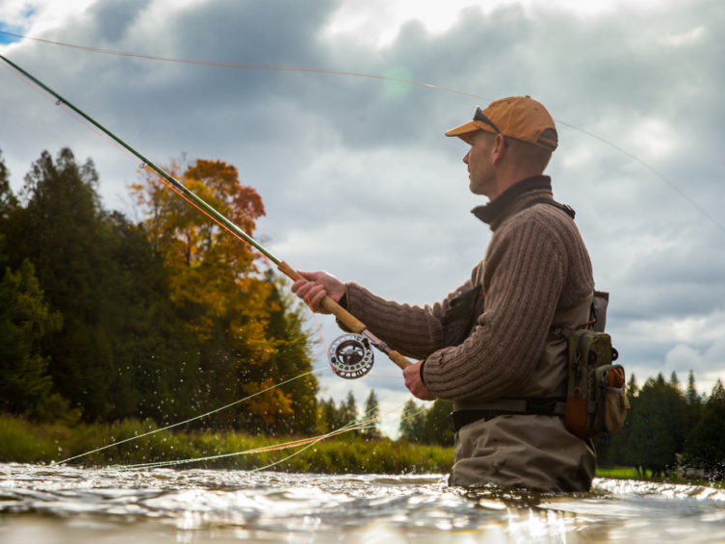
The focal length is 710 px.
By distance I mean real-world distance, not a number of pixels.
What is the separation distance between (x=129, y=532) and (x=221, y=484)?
2.51ft

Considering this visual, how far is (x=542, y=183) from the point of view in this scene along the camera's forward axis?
3068 millimetres

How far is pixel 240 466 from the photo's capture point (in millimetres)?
13494

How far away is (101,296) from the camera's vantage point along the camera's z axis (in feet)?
80.9

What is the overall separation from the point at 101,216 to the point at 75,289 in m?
4.56

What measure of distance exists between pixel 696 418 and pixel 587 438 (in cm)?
645

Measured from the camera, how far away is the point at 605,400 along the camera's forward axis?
2.61 m

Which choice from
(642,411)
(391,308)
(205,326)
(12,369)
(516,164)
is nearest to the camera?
(516,164)

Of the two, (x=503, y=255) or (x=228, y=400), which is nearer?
(x=503, y=255)

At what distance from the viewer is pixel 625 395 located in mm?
2769

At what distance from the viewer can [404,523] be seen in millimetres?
1304

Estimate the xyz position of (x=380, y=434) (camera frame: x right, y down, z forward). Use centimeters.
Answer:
(42, 379, 1660)

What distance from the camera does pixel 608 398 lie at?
103 inches

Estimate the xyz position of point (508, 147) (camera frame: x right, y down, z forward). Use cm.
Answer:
(64, -54, 315)

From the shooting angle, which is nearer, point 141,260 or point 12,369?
point 12,369

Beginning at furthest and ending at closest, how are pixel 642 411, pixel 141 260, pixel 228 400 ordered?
pixel 141 260
pixel 228 400
pixel 642 411

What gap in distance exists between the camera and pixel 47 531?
101 cm

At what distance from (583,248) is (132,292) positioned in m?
23.3

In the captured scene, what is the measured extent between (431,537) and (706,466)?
7.66m

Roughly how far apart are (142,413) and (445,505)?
17143mm

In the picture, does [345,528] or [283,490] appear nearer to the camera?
[345,528]

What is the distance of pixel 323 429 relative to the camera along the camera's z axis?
15.9 m

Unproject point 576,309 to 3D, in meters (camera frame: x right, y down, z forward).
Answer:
(0.82, 0.14, 2.77)
